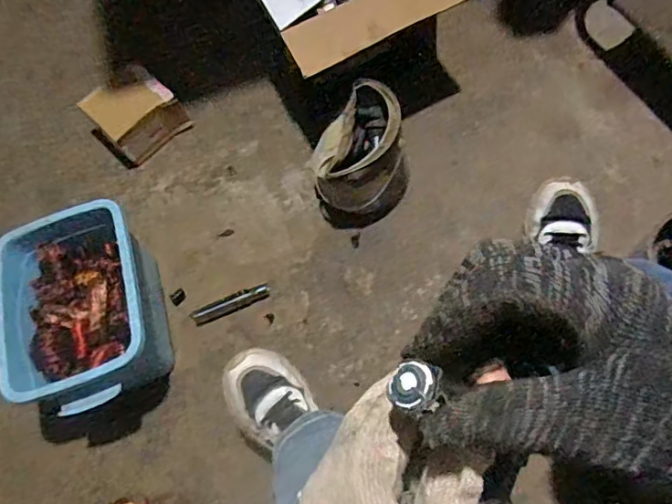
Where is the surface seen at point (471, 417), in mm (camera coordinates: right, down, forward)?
(48, 59, 187)

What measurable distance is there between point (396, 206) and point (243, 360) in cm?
35.2

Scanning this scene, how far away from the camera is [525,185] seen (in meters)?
0.850

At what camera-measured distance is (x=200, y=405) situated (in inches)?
32.74

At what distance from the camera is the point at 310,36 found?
786 millimetres

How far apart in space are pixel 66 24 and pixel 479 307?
4.368ft

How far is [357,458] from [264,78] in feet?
2.856

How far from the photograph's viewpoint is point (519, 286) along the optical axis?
183 mm

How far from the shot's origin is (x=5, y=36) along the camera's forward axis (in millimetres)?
1230

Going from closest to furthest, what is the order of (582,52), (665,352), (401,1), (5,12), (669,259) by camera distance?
(665,352)
(669,259)
(401,1)
(582,52)
(5,12)

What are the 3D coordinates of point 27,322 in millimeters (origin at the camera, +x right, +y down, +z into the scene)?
(-437, 101, 785)

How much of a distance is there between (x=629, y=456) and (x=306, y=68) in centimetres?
69.7

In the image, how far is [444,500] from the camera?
0.205 m

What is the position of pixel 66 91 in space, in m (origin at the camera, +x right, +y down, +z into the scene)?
(-0.549, -0.327, 1.122)

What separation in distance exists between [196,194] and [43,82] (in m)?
0.486

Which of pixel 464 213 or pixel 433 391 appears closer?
pixel 433 391

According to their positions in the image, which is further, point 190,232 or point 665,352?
point 190,232

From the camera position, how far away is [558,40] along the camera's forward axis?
909 mm

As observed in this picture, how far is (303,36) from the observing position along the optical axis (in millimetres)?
787

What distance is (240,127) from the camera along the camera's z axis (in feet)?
3.218

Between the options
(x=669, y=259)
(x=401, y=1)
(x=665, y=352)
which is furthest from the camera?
(x=401, y=1)

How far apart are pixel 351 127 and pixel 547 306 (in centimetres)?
69.8

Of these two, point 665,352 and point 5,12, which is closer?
point 665,352
